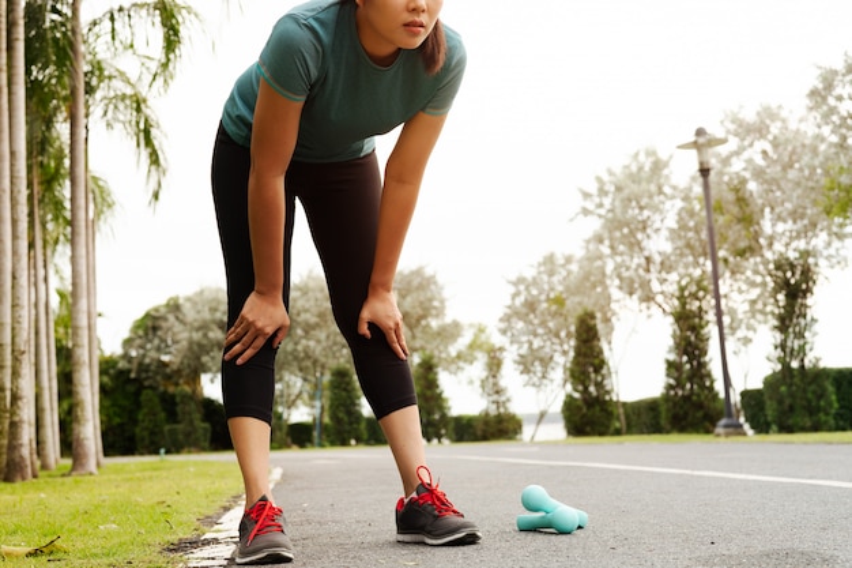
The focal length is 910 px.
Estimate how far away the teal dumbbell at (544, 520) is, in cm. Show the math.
Opposite edges: (516, 520), (578, 520)
Real size ≈ 20.5 cm
Apparent size = 578 − 516 = 62 px
Depth = focal length × real size ÷ apparent size = 910 × 20.5 ÷ 62 = 300.9 cm
